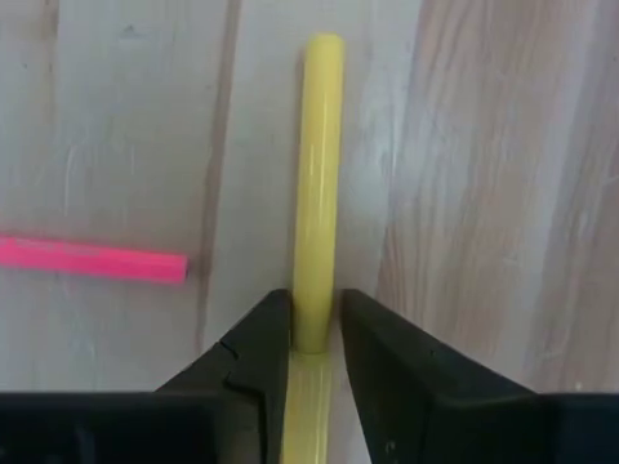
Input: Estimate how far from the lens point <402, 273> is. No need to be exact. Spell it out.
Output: Eleven centimetres.
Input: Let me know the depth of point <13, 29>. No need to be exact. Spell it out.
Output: Nine centimetres.
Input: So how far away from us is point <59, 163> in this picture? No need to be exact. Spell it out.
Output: Ten centimetres.
